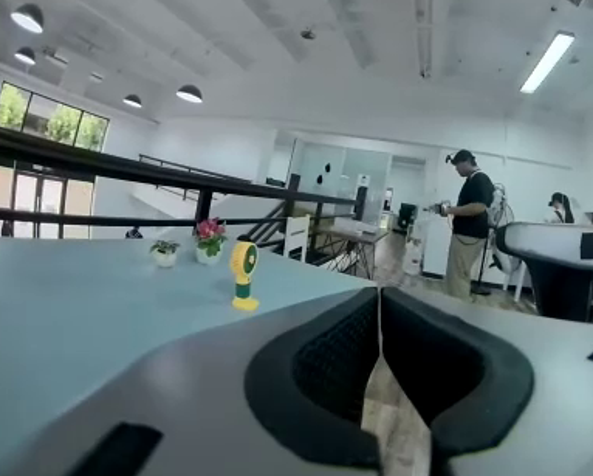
The distance between the lens and point (x=386, y=162) is 523 centimeters.
The distance between the lens and point (x=318, y=152) is 604 centimeters.
The distance between the lens and point (x=584, y=126) is 157 centimeters.
